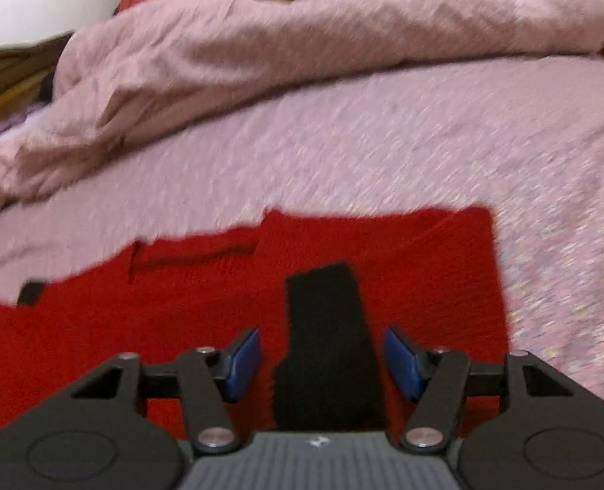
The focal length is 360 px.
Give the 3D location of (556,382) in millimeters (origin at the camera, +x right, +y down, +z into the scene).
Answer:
(61, 33, 65)

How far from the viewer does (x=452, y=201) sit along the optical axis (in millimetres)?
252

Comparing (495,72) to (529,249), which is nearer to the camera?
(529,249)

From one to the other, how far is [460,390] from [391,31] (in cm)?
57.8

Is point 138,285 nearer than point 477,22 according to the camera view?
Yes

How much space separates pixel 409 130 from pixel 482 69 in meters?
0.25

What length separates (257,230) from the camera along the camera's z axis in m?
0.28

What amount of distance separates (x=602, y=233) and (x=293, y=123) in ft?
1.28

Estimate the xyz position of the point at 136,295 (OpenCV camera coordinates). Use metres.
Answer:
(-0.129, 0.038, 0.253)

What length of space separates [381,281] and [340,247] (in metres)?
0.05

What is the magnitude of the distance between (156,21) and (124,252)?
3.123ft

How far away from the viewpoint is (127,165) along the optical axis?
1.841 feet

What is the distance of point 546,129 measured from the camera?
29.3 centimetres

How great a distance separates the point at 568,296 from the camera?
158mm

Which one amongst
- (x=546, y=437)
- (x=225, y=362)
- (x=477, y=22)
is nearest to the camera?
(x=546, y=437)

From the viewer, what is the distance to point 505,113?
1.121 feet

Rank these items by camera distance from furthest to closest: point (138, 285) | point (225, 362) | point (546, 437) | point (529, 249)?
point (138, 285) > point (529, 249) > point (225, 362) > point (546, 437)

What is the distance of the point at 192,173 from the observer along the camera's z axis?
0.44 metres

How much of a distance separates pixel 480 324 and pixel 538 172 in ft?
0.59

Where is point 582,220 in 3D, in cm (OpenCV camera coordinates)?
(19.6, -1.8, 19.2)

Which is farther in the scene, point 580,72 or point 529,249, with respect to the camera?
point 580,72

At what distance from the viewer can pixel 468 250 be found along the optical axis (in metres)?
0.17

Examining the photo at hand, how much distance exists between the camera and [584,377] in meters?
0.12
